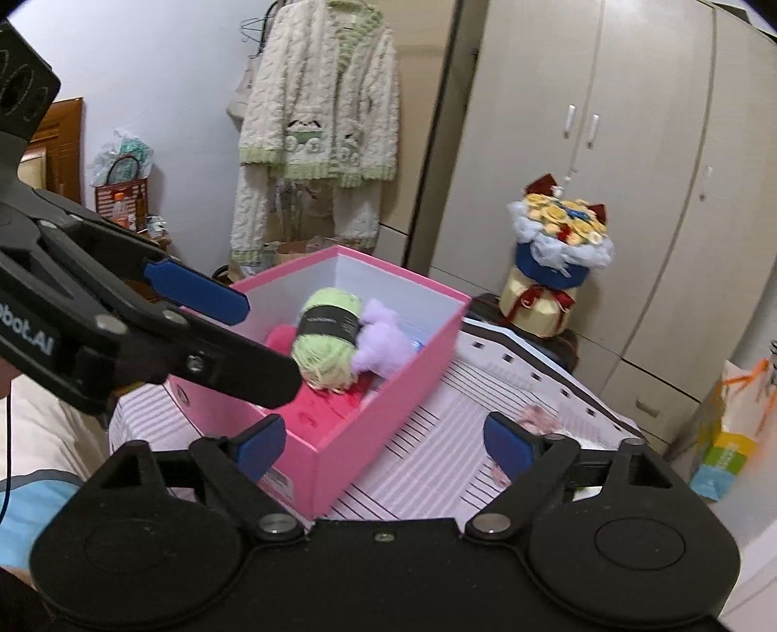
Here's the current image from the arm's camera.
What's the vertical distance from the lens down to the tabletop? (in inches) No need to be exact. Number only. 12
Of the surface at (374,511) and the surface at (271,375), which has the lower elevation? surface at (374,511)
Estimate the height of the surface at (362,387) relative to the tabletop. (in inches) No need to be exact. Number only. 1
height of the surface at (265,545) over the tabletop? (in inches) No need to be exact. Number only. 9
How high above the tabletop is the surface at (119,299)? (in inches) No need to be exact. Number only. 10
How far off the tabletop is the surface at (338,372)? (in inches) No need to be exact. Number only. 2
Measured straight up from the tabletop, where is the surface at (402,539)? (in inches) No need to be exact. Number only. 9
